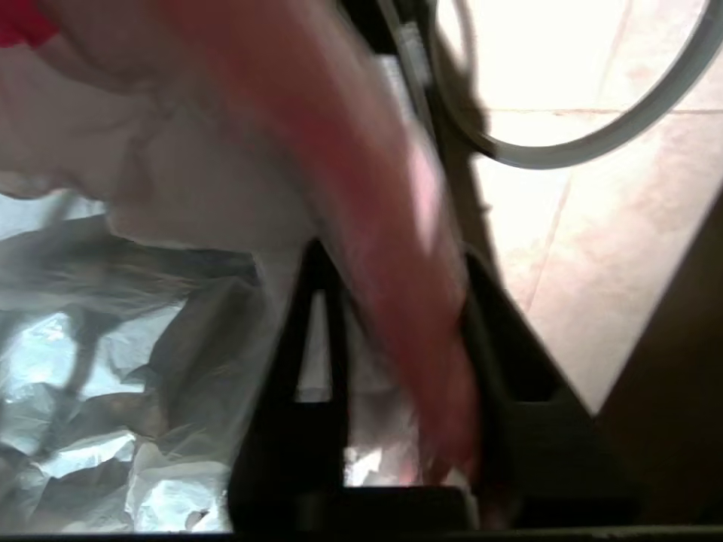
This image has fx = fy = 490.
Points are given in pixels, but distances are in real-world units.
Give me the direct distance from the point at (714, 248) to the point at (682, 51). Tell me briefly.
Close to 24.8 centimetres.

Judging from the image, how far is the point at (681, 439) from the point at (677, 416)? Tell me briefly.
roughly 6.5 centimetres

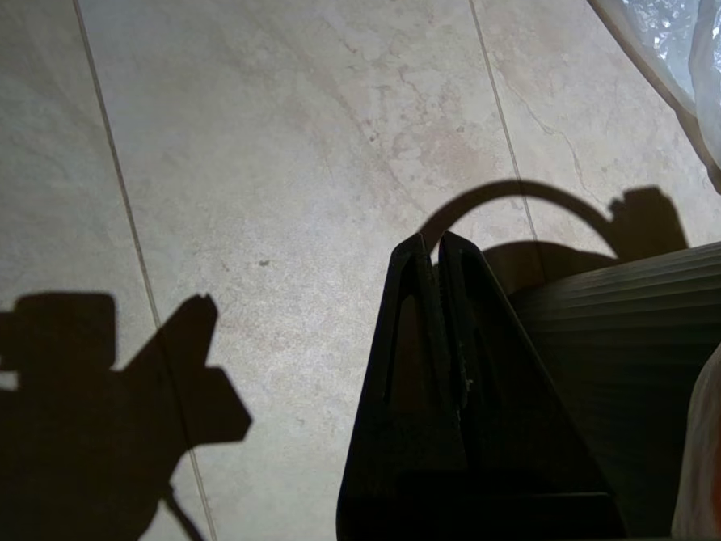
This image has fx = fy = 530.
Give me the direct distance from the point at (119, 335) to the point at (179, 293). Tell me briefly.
Close to 4.4 centimetres.

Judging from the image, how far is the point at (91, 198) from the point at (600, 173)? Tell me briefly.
roughly 41.0 centimetres

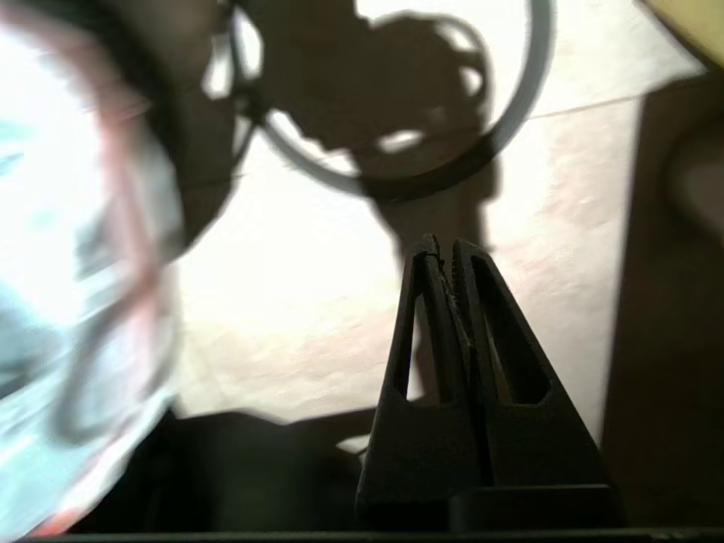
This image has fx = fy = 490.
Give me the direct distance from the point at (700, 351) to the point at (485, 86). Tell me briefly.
Close to 47.5 centimetres.

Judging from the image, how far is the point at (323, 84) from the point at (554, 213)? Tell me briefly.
roughly 25.3 centimetres

